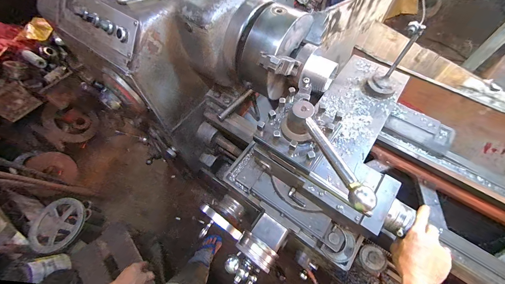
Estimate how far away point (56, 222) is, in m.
0.940
